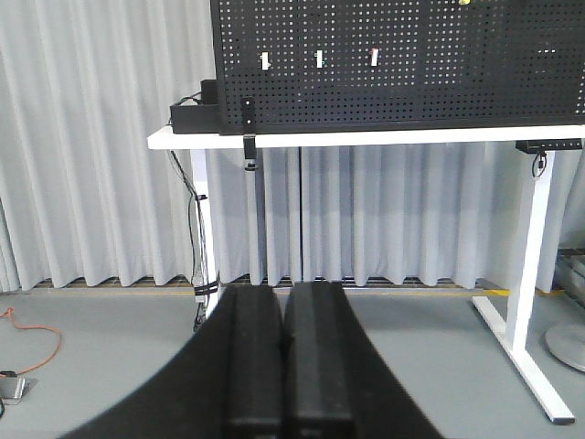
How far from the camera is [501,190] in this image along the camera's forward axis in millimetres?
1855

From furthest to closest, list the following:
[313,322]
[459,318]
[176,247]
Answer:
[176,247] > [459,318] > [313,322]

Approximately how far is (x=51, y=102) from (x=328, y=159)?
1131mm

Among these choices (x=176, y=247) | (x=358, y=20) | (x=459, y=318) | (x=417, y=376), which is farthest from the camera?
(x=176, y=247)

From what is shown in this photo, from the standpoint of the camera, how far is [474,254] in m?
1.94

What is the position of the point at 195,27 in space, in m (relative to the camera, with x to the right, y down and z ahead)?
(-0.337, -0.647, 1.713)

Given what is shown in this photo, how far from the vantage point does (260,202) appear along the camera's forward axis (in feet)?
6.29

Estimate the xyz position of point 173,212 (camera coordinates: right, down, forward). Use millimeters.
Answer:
(-493, 62, 2001)

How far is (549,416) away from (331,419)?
1.56 metres

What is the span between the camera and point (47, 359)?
1.64 metres

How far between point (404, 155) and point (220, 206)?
0.80 m

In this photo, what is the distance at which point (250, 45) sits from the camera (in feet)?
3.46

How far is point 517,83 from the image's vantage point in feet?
3.52

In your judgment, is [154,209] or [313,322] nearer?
[313,322]

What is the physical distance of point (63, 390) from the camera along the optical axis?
58.26 inches

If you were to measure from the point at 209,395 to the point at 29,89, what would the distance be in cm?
204.7

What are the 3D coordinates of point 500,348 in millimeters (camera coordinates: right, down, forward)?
(770, 536, 1620)

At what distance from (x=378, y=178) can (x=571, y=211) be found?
90.0cm

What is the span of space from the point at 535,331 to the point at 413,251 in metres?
0.54

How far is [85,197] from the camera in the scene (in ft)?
6.43

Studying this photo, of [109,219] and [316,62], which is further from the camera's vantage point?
[109,219]

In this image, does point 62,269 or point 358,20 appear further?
point 62,269

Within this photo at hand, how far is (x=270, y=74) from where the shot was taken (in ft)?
3.53
